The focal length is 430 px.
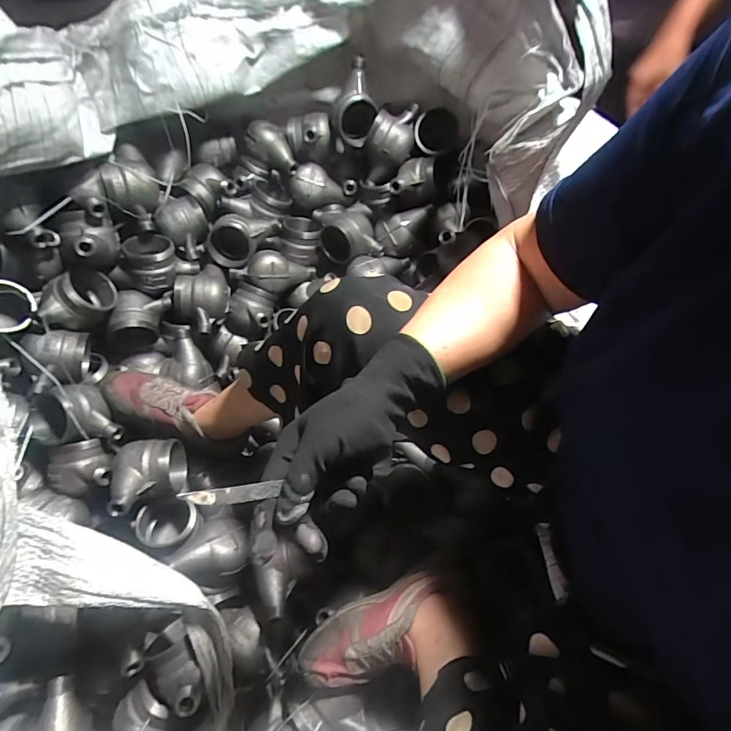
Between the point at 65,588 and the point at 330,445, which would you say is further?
the point at 65,588

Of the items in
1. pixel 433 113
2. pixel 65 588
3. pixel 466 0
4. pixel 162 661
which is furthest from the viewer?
pixel 433 113

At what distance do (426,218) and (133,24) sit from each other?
0.512 metres

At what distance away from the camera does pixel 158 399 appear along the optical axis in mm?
650

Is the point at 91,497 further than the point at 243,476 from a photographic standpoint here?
No

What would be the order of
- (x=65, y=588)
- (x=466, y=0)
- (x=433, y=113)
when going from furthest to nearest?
1. (x=433, y=113)
2. (x=466, y=0)
3. (x=65, y=588)

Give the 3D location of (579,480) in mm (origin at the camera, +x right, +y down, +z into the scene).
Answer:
(197, 106, 395)

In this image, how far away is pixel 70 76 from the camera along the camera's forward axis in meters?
0.543

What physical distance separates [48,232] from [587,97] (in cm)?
69.1

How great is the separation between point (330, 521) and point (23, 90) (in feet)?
2.099

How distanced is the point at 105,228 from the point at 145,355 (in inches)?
8.49

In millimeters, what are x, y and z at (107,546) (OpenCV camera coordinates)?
(-273, 192, 455)

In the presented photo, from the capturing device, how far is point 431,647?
46.1 centimetres

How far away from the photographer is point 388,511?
25.66 inches

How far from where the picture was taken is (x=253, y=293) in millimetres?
795

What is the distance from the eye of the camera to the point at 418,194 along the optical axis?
783 millimetres

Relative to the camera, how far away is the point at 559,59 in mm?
543

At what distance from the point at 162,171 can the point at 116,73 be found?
16.3cm

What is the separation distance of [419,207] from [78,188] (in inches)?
21.45

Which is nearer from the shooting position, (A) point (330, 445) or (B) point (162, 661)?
(A) point (330, 445)

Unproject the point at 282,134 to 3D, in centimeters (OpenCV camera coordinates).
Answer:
(-15.7, -44.0, 81.8)

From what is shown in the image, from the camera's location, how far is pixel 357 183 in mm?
861

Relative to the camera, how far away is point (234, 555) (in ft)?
1.950
